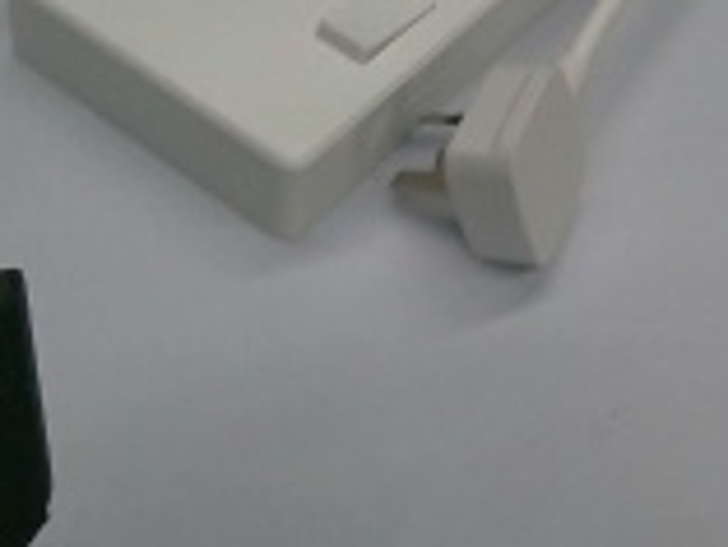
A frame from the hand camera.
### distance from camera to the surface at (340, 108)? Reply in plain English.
The surface at (340, 108) sits about 22.0 centimetres away.

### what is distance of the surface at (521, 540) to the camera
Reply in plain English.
The surface at (521, 540) sits about 19.2 centimetres away.

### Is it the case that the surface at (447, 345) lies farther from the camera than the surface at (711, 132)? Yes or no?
no

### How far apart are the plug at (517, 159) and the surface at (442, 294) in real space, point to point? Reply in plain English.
The distance is about 3.6 centimetres.

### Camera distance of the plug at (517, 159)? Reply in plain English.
It's 20.4 centimetres away.

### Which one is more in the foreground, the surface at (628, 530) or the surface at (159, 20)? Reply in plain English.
The surface at (628, 530) sits closer.

